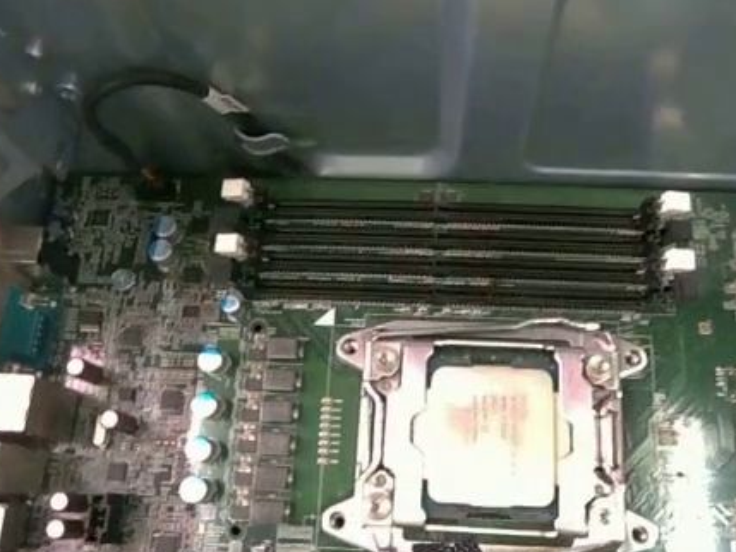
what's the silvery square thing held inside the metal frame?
a computer processor
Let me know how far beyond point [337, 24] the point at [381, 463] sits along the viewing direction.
Approximately 1.3 inches.
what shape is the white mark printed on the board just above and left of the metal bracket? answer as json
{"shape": "triangle"}
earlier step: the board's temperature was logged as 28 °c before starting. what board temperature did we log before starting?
the board temperature was logged as 28 °c.
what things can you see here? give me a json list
["green circuit board", "processor", "metal bracket", "memory slots", "capacitors", "black cable", "metal case panel"]
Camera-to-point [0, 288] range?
Roughly 9.0 inches.
